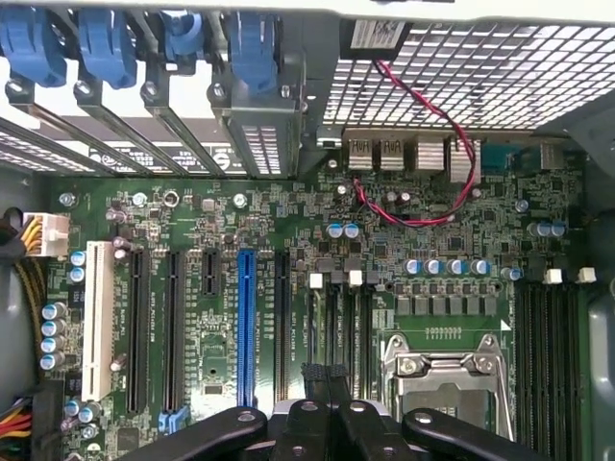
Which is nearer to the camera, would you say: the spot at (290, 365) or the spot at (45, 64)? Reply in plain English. Of the spot at (45, 64) and the spot at (290, 365), the one nearer the lens is the spot at (45, 64).
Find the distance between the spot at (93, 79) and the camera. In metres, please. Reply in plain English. The camera is separated from the spot at (93, 79) by 0.116 m.
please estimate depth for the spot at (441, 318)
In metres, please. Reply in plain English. Looking through the camera, the spot at (441, 318) is about 0.228 m away.
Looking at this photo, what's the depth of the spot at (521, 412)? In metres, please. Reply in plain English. The spot at (521, 412) has a depth from the camera of 0.222 m.
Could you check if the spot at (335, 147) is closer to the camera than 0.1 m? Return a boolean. false
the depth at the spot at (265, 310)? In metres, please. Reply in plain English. The photo places the spot at (265, 310) at a depth of 0.223 m.
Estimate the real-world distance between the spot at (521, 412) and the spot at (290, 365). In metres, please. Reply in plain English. A straight line from the spot at (521, 412) to the spot at (290, 365) would be 0.140 m long.
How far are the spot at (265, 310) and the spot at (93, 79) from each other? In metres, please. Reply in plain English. The 3D distance between the spot at (265, 310) and the spot at (93, 79) comes to 0.148 m.
